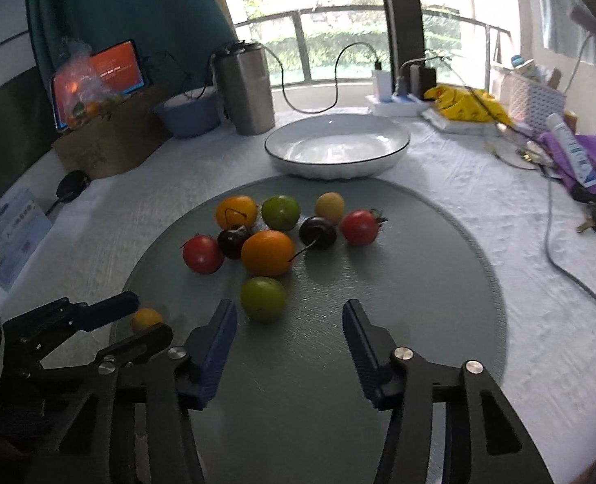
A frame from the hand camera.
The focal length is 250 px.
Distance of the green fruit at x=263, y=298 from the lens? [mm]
145

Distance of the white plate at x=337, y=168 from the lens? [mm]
224

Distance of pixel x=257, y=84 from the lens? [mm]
343

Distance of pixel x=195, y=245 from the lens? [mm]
181

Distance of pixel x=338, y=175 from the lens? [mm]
236

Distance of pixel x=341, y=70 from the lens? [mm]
1571

